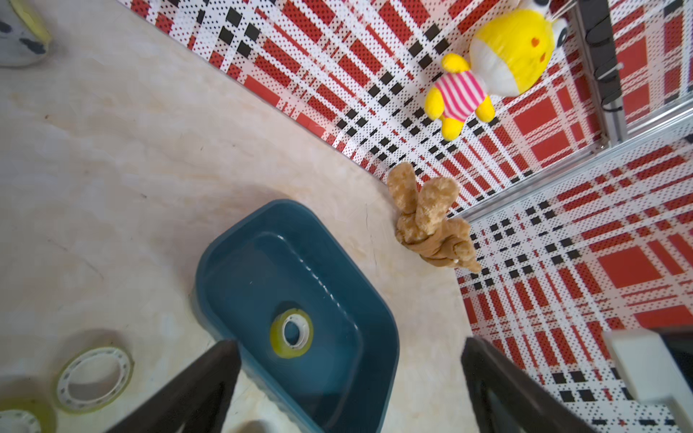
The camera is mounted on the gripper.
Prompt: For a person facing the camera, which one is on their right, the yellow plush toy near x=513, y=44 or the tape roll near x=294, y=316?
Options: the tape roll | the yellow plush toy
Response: the tape roll

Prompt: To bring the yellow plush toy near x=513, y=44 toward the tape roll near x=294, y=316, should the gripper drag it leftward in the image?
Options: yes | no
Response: yes

